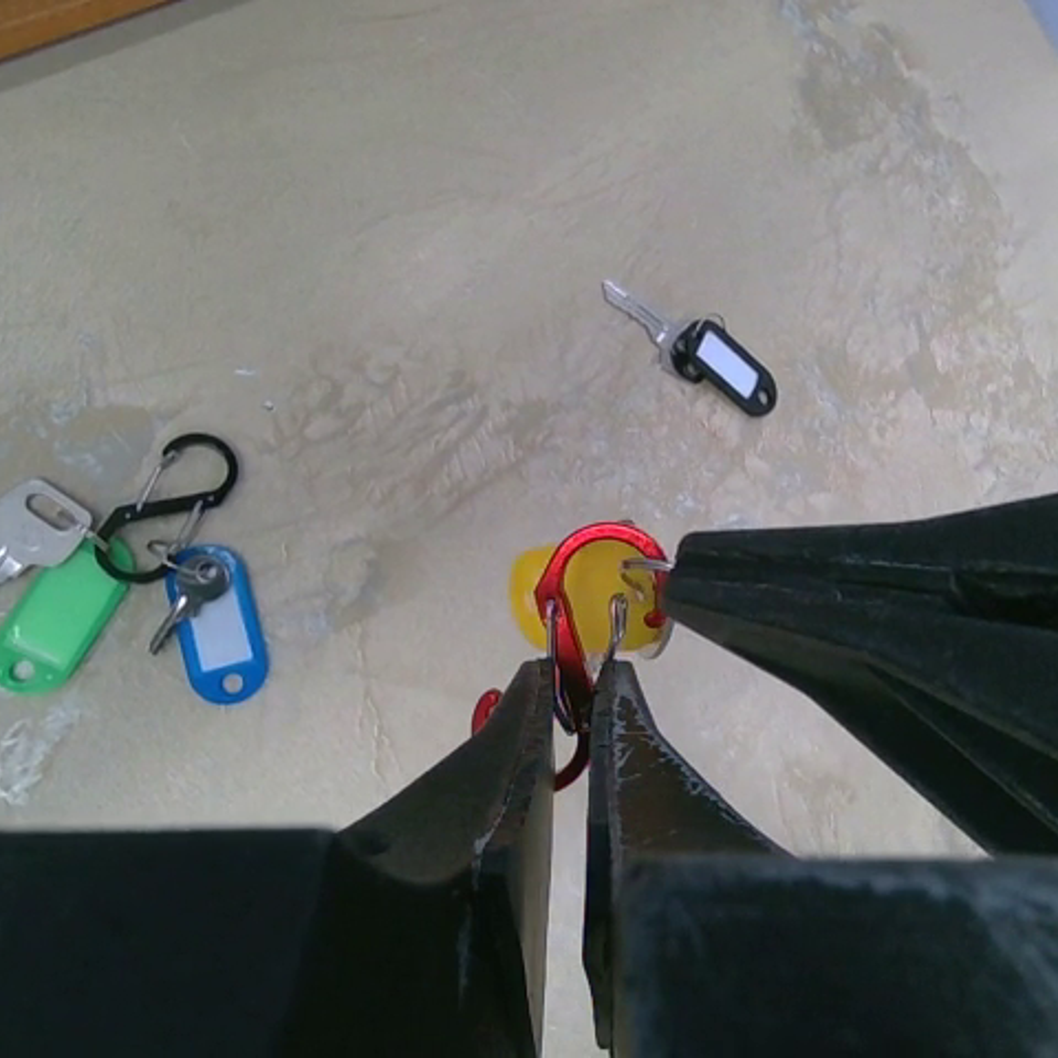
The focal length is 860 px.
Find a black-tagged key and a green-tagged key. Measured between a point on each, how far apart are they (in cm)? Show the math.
Black-tagged key: at (708, 353), depth ≈ 33.4 cm
Green-tagged key: at (71, 600), depth ≈ 24.3 cm
Gap across the image ≈ 21.0 cm
Depth gap = 33.4 - 24.3 = 9.1 cm
Straight-line distance = √(gap across the image² + depth gap²) = √(21.0² + 9.1²) = 22.9 cm
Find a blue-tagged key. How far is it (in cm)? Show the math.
Position in the image: (223, 638)
Edges: (196, 548), (235, 704)
Apparent size = √((235 - 196)² + (704 - 548)²) = 161 px
Real size ≈ 4.8 cm
Distance from the camera = focal length · real size / apparent size = 860 · 4.8 / 161 = 25.6 cm
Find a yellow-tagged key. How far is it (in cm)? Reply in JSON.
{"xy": [596, 571], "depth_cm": 15.1}
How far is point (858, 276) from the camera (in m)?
0.382
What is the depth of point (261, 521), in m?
0.269
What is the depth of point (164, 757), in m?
0.249
